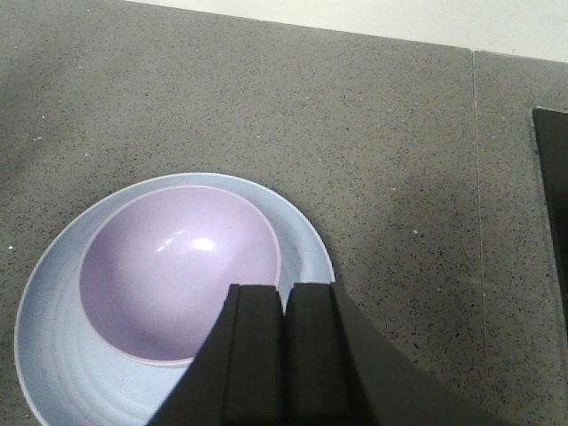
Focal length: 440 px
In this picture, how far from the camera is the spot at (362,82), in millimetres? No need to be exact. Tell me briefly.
It's about 515 mm away.
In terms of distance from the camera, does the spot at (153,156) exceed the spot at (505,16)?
no
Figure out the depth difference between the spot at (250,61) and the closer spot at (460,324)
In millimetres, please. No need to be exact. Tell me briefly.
About 203 mm.
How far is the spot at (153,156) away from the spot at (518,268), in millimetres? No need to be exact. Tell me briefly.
They're about 344 mm apart.
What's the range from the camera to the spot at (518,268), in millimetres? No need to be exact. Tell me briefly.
It's 366 mm away.
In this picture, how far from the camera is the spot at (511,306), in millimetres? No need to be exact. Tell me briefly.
Depth: 345 mm.
